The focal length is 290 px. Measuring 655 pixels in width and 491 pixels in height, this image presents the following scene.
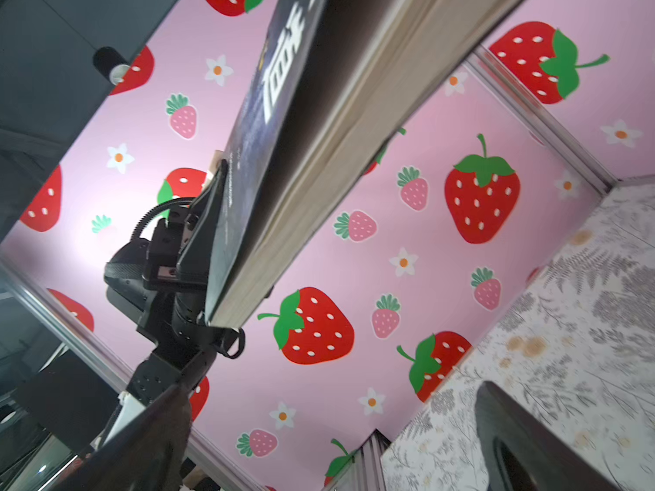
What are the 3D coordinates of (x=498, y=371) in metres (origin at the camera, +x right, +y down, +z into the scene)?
(0.301, 0.207, 0.516)

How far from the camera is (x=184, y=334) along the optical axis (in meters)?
0.306

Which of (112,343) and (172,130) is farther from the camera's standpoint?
(112,343)

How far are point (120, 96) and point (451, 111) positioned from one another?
746 mm

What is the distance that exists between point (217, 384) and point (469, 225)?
68.0 cm

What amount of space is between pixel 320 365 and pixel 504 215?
0.532 m

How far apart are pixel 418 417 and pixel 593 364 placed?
333mm

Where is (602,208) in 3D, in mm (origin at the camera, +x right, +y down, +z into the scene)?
(543, -68, 563)

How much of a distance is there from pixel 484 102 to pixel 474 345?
51.5 centimetres

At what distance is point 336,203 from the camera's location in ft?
0.311

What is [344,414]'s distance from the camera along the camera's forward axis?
2.301ft

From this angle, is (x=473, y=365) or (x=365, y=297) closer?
(x=473, y=365)

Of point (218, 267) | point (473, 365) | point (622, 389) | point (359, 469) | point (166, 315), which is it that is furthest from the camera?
point (359, 469)

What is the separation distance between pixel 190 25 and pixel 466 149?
670 millimetres

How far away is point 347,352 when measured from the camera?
68.9cm

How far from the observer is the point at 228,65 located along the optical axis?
0.647 m

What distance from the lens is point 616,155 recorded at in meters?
0.560

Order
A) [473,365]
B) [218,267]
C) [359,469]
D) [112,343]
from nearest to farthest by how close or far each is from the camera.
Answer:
[218,267], [473,365], [359,469], [112,343]

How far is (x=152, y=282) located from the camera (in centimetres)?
23.6

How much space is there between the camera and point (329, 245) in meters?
0.671

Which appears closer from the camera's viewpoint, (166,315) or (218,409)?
(166,315)

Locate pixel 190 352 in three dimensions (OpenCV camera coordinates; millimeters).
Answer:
(-147, 107, 324)

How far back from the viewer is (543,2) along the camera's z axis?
45.1 centimetres
